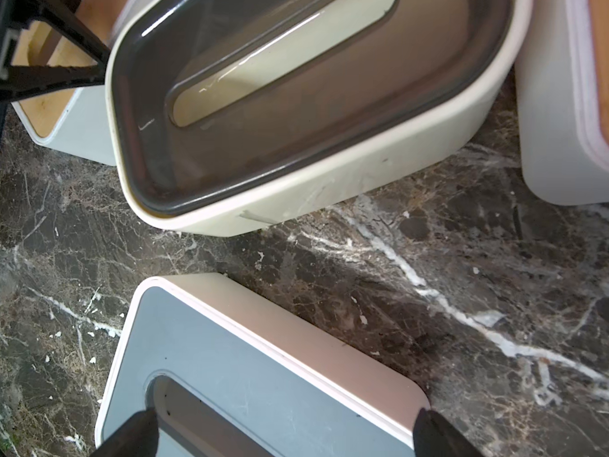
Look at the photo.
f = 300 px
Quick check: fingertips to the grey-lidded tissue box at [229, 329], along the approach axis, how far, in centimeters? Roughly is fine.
6
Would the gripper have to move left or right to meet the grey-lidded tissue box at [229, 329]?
left
